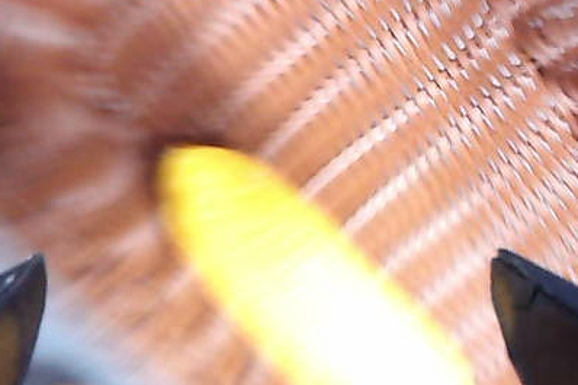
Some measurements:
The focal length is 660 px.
What distance separates the yellow vegetable from the camera?
a. 53 mm
b. 514 mm
c. 241 mm
d. 113 mm
c
Q: in the gripper's own frame, how should the end effector translate to align with the yellow vegetable?
a. left: 27 mm and up: 79 mm
b. left: 27 mm and down: 79 mm
c. right: 27 mm and up: 79 mm
d. right: 27 mm and down: 79 mm
d
